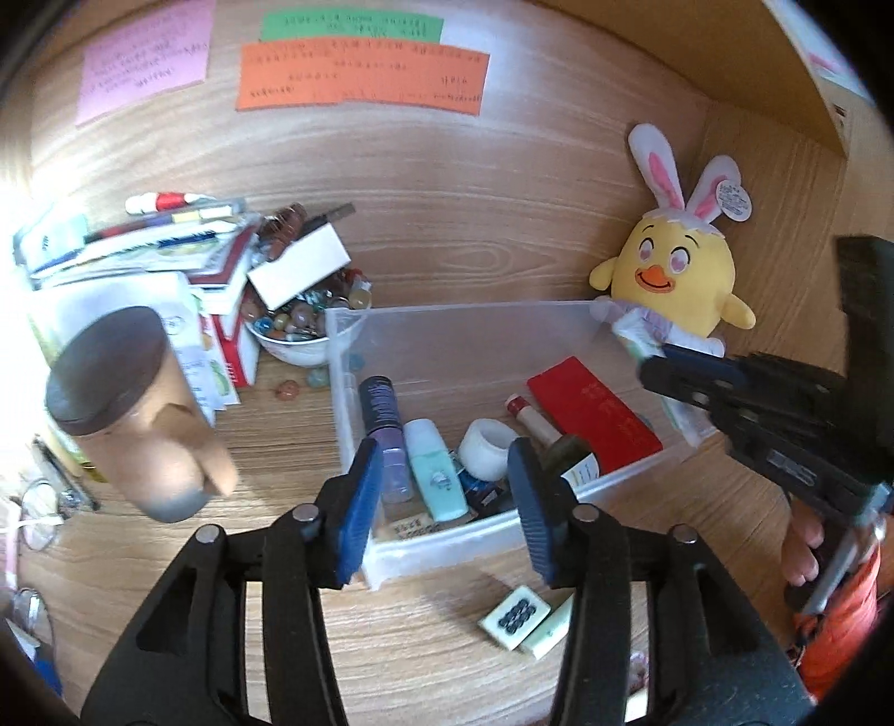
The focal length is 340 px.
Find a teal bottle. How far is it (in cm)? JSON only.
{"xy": [436, 472], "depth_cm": 19.9}
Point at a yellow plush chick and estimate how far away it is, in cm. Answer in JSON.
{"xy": [674, 280], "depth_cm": 28.8}
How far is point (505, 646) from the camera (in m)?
0.133
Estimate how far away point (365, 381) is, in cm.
23.9
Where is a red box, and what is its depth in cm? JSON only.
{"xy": [595, 414], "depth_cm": 25.2}
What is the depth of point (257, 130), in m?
0.201
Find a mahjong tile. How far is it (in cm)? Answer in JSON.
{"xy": [514, 612], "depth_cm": 14.7}
